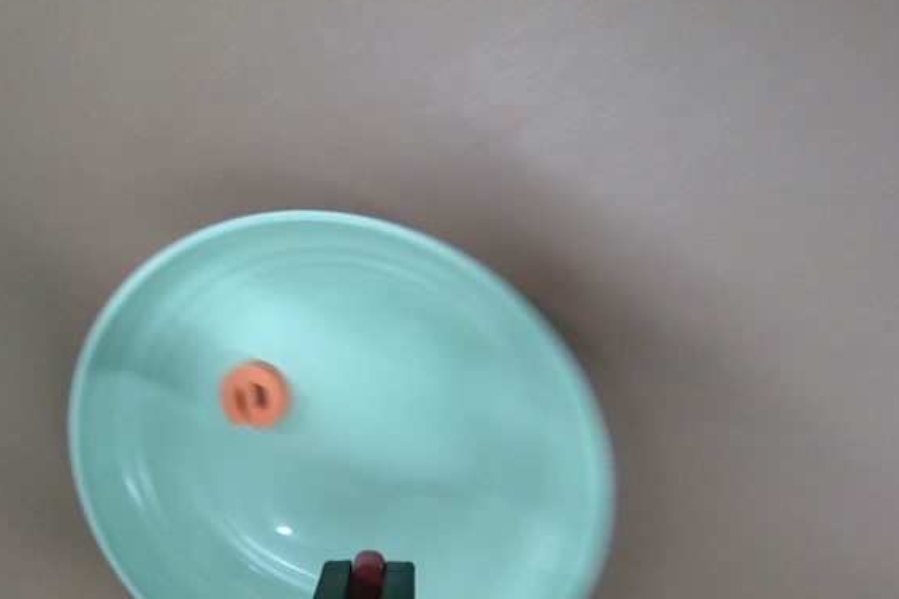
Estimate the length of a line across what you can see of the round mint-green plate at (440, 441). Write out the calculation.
Physical size ≈ 19.3 cm
Edges: (70, 438), (605, 432)
Apparent size = √((605 − 70)² + (438 − 432)²) = 535 px
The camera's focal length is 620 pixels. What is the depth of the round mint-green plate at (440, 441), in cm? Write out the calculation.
Distance = focal length × physical size / apparent size = 620 × 19.3 / 535 = 22.4 cm
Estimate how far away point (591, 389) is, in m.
0.219
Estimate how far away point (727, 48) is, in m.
0.182
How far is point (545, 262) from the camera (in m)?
0.209
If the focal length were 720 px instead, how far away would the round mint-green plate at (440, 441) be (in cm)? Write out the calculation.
Distance = focal length × physical size / apparent size = 720 × 19.3 / 535 = 26.0 cm
